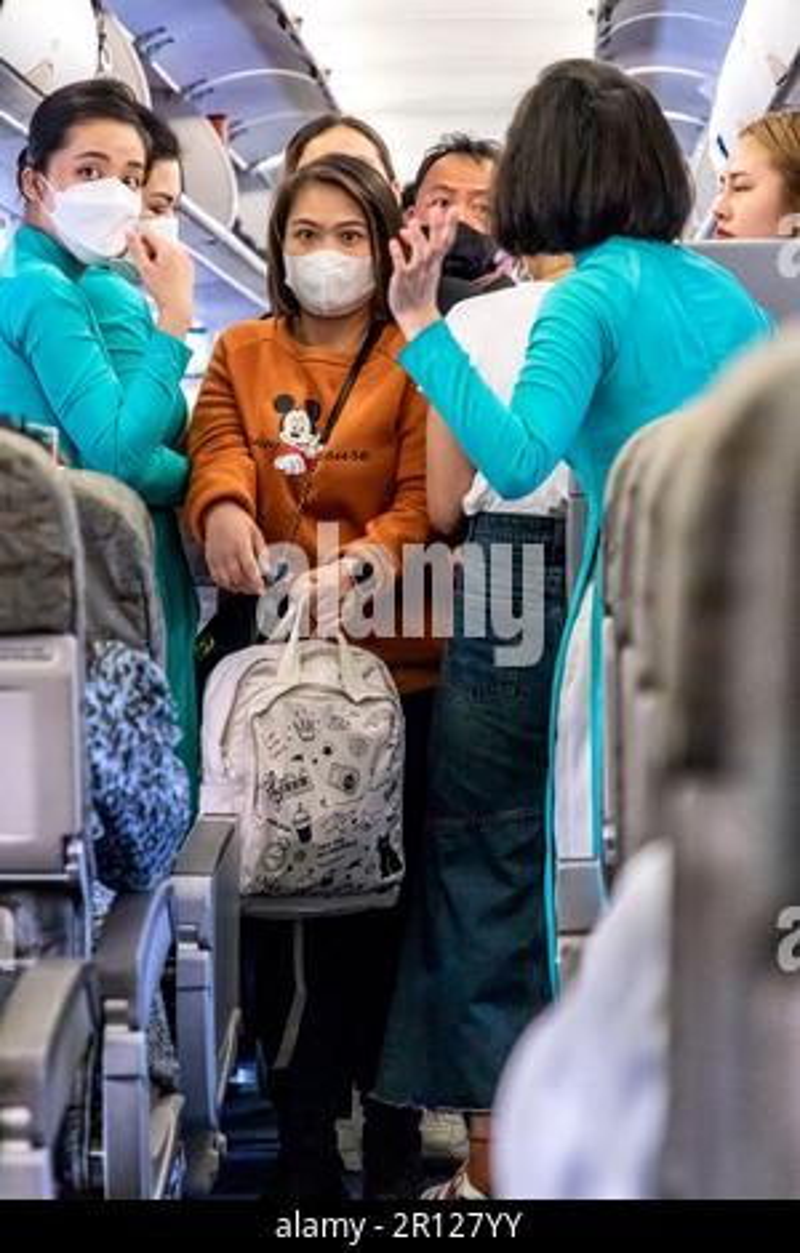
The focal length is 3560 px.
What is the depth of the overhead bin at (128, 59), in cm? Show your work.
Opposite edges: (109, 12), (144, 105)
Physical span ≈ 29.6 cm
Span in the image = √((144 - 109)² + (105 - 12)²) = 99 px
Depth = focal length × physical span / span in the image = 3560 × 29.6 / 99 = 1064.4 cm
